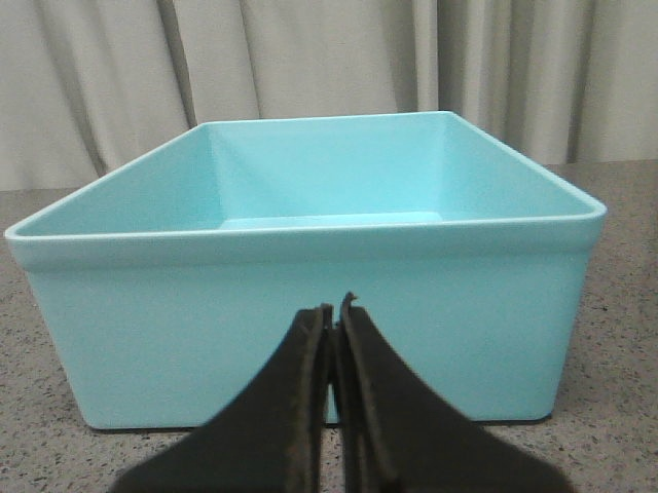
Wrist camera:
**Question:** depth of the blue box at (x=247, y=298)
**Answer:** Roughly 8.0in

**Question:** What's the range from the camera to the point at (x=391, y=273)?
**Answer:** Roughly 7.8in

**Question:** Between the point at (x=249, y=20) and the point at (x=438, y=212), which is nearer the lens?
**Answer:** The point at (x=438, y=212)

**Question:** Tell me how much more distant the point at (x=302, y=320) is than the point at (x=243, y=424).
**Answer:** Roughly 1.6in

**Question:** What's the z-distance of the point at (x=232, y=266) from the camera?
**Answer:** Roughly 7.8in

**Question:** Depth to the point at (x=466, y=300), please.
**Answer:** Roughly 8.0in

